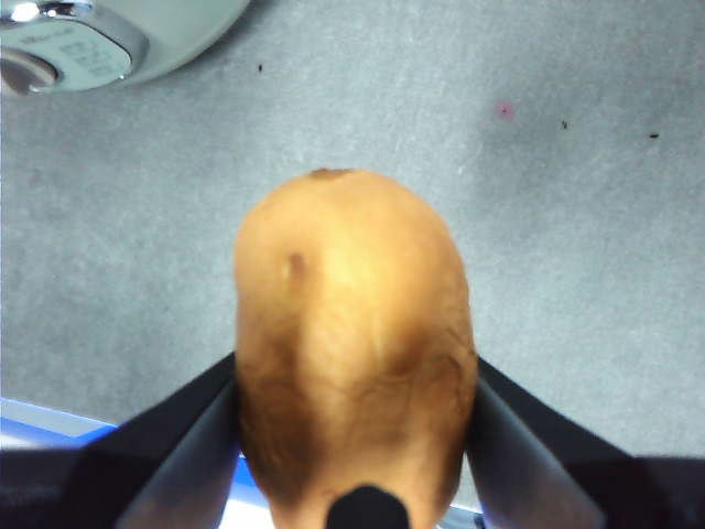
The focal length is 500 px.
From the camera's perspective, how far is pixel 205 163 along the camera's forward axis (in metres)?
0.337

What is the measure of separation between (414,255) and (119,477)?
5.6cm

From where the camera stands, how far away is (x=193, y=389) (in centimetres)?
10.1

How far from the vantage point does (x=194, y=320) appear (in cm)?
34.0

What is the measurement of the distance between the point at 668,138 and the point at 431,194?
0.481 ft

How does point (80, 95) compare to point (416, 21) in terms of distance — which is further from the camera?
point (80, 95)

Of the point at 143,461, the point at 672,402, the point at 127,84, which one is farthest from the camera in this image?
the point at 127,84

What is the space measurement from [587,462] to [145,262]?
0.324 m

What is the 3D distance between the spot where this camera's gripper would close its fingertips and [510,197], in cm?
21.6

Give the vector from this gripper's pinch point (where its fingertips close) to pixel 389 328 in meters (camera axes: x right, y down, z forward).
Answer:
(0.005, -0.015, -0.050)

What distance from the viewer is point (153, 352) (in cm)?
34.4

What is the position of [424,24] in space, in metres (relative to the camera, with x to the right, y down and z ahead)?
(0.041, -0.152, 0.319)

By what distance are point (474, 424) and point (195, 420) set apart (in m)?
0.061

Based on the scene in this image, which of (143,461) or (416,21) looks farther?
(416,21)

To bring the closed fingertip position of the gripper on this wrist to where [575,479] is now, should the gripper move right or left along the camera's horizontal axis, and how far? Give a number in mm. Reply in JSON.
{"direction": "right", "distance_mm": 32}

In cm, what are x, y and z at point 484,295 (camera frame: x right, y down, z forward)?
(7.9, 2.1, 31.9)

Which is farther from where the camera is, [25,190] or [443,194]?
[25,190]

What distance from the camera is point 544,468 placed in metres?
0.084

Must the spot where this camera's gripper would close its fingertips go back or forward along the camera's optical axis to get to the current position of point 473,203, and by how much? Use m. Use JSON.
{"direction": "forward", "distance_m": 0.185}

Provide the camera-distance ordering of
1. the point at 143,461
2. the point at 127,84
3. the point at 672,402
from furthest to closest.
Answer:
1. the point at 127,84
2. the point at 672,402
3. the point at 143,461

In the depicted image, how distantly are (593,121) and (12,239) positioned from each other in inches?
15.71

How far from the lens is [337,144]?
32.7 cm

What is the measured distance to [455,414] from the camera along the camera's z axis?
0.325 feet

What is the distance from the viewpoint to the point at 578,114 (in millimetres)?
310

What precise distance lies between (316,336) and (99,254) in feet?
1.033

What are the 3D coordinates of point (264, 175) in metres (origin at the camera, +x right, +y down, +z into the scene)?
(-0.065, -0.059, 0.333)

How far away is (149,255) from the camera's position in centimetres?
34.3
